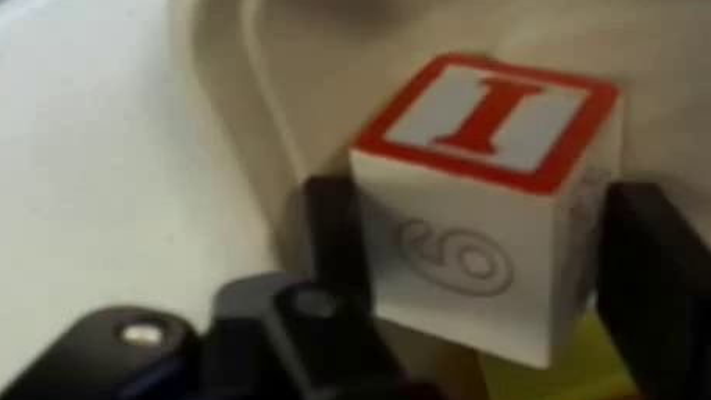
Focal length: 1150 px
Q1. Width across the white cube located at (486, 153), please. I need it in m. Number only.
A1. 0.034

